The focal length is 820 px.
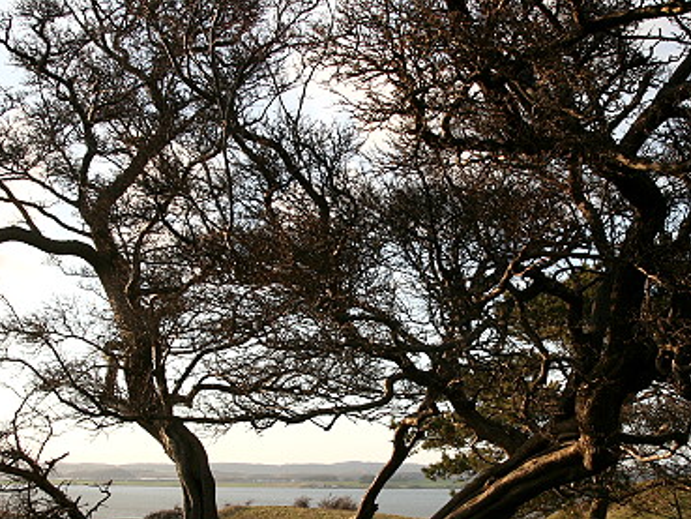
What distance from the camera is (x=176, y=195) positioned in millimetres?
10471

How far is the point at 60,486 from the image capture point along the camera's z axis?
10.7m

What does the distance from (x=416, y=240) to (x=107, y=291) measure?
16.4 feet

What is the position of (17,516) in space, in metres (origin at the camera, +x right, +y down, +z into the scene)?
(-4.04, 3.17, 10.09)

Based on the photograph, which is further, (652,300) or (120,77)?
(120,77)

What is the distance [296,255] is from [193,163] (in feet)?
6.48

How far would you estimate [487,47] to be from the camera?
26.4 feet

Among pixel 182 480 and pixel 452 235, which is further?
pixel 182 480

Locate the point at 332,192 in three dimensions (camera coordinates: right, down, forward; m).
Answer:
(-0.16, -0.88, 10.95)

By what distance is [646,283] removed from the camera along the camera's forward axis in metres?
8.37

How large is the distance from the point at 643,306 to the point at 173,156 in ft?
21.1

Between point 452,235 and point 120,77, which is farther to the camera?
point 120,77

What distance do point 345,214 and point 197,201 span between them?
185 centimetres

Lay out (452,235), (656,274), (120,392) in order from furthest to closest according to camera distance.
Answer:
(120,392) → (452,235) → (656,274)

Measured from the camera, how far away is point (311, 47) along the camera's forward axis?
9942mm

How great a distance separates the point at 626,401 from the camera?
9931 millimetres

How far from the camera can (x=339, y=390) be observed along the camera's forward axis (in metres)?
10.2

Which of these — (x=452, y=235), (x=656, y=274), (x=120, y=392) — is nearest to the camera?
(x=656, y=274)

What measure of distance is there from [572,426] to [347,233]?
360 cm

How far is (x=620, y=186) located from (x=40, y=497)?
313 inches

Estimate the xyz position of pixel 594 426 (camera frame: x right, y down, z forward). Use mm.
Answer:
(2808, 1876, 8950)

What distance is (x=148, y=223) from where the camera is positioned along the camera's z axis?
1100 centimetres

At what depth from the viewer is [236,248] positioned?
31.5 feet
